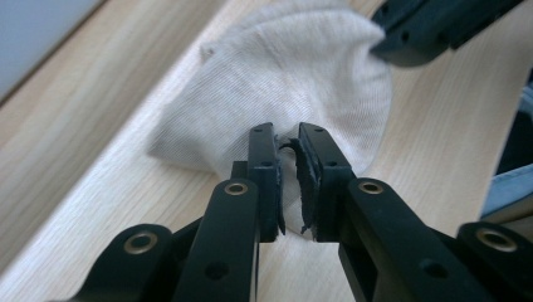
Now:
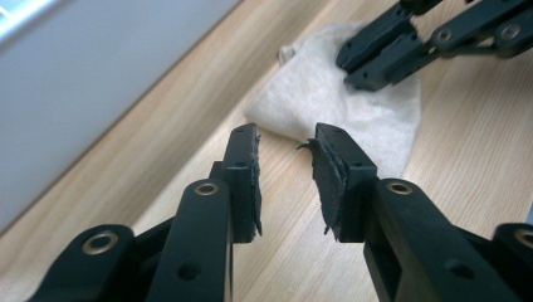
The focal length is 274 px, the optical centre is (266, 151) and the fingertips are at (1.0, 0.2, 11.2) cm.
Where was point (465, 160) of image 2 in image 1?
[418, 153]
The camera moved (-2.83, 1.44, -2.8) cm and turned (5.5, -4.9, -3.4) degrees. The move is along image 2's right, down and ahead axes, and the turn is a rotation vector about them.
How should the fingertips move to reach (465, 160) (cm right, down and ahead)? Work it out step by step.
In image 1: (418, 153)
Lens distortion: small
Corrected for the turn = (418, 153) rotated by (-5.5, 4.9, 3.4) degrees = (450, 191)
Parallax in y = 191 - 160 = 31 px
Pixels from centre = 191 - 151 = 40 px
Depth = (focal length * move down - pixels from centre * move ahead) / parallax = (274 * 1.44 - 40 * (-2.8)) / 31 = (394.56 - (-112)) / 31 = 506.56 / 31 = 16.3 cm
Right of the camera ≈ 12.0 cm
Down from the camera ≈ 0.6 cm
From the fingertips = (right, down, depth) - fingertips = (12.0, 0.6, 16.3) - (1.0, 0.2, 11.2) = (11.0, 0.4, 5.1) cm
Would the fingertips close on that exact spot? no
